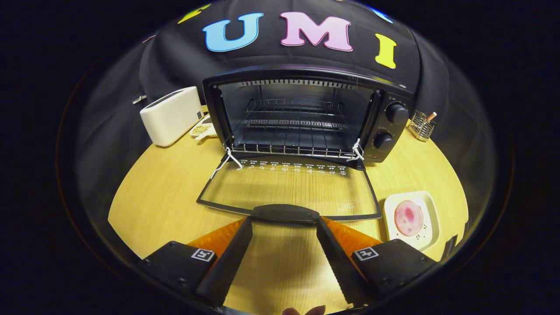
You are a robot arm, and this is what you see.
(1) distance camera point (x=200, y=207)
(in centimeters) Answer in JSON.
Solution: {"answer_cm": 21.4}
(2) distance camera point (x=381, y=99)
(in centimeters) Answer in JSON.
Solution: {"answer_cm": 16.1}
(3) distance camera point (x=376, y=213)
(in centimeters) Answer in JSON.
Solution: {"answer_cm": 15.5}
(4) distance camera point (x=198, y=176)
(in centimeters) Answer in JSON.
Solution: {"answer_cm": 26.6}
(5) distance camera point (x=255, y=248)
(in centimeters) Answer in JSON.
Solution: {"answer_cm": 17.2}
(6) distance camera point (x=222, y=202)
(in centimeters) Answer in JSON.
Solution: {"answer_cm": 22.3}
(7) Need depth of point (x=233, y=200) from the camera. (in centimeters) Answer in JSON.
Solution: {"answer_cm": 22.9}
